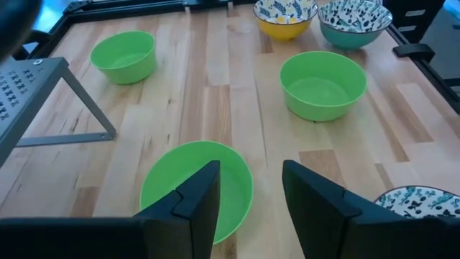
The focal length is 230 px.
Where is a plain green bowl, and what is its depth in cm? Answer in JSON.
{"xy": [323, 78], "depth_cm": 38.3}
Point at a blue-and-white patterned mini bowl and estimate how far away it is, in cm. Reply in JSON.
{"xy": [280, 11], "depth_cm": 49.2}
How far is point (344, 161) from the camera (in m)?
0.296
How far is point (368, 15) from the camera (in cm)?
43.1
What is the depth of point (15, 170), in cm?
33.2
